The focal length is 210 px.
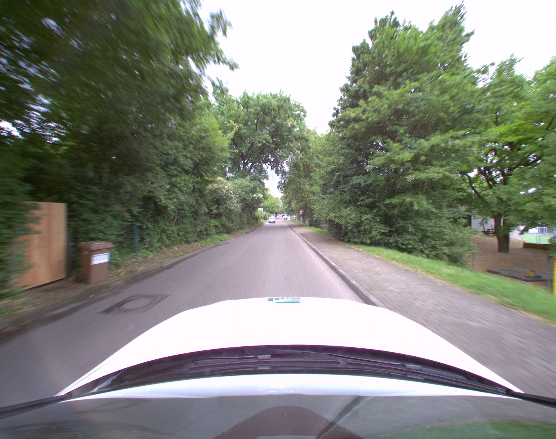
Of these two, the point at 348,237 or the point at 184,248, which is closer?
the point at 184,248

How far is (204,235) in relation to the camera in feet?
41.6

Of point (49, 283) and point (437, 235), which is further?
point (437, 235)

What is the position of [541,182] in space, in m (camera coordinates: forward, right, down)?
(9.95, 12.40, -1.69)

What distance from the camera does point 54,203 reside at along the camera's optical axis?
5377 millimetres

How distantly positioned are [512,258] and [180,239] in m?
23.3

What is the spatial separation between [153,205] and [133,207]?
64.1 inches

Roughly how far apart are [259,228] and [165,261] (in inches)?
991

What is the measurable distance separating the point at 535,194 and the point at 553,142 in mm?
2461

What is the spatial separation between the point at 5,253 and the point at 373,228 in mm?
11567

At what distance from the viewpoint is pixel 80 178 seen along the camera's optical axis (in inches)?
202

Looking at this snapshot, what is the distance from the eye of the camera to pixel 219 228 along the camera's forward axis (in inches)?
609

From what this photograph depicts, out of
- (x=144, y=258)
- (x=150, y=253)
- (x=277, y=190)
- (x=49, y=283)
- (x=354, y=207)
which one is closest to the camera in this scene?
(x=49, y=283)

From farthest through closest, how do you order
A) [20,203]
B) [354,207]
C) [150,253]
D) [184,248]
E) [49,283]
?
1. [354,207]
2. [184,248]
3. [150,253]
4. [49,283]
5. [20,203]

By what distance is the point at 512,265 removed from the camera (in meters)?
14.5

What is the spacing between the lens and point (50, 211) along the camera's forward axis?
4319 mm

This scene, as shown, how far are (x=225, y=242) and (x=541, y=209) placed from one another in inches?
667

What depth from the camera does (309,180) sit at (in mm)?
31389

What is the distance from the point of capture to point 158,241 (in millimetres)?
8339

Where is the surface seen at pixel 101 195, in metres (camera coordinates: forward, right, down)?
(5.19, -4.48, -0.55)

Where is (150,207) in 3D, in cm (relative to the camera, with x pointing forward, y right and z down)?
(728, -460, -38)

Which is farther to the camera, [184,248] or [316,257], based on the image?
[184,248]

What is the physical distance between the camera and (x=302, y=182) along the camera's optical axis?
2995 centimetres
